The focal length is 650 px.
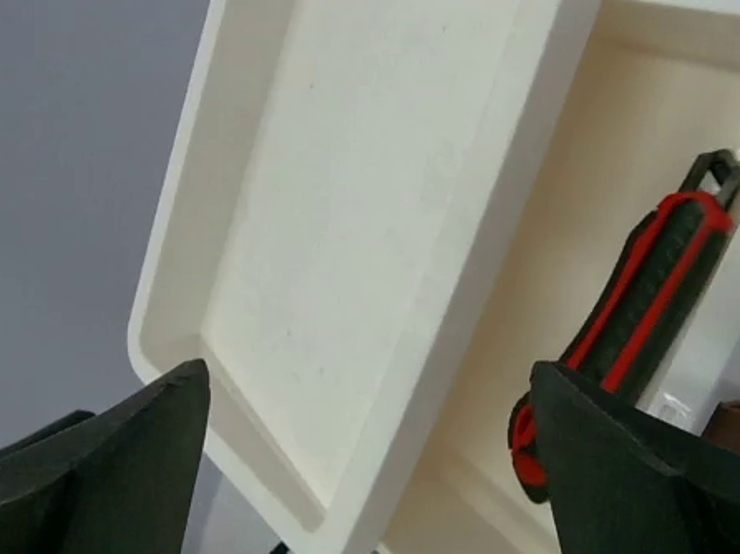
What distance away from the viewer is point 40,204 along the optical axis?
0.573 m

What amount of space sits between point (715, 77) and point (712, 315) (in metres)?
0.123

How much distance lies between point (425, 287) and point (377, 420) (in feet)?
0.187

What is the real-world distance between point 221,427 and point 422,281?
149mm

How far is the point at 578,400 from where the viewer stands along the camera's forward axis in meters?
0.115

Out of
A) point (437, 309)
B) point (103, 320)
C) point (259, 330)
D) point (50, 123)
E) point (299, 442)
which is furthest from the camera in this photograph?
point (103, 320)

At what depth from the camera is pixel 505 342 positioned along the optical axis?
0.338 m

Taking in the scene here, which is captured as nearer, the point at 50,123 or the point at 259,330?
the point at 259,330

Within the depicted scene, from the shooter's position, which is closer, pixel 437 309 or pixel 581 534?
pixel 581 534

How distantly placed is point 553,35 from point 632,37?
0.248 ft

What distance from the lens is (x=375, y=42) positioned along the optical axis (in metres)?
0.293

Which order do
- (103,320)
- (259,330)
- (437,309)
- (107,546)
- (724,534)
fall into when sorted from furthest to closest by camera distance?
(103,320) > (259,330) > (437,309) > (107,546) > (724,534)

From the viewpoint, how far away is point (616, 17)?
9.60 inches

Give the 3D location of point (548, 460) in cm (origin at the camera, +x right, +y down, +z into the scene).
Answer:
(3.7, 3.8, 13.4)

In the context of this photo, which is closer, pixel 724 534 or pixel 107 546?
pixel 724 534

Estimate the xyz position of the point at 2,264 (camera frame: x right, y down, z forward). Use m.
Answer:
(-0.325, -0.011, 0.575)

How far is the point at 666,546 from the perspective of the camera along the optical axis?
81 mm

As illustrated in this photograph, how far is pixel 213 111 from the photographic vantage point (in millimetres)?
343

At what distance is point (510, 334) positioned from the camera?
0.336 m

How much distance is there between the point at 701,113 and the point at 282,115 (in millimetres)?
201

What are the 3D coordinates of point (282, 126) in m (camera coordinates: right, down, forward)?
(-0.046, -0.080, 0.346)

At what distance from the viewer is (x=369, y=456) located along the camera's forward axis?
10.29 inches

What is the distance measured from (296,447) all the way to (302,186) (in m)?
0.127
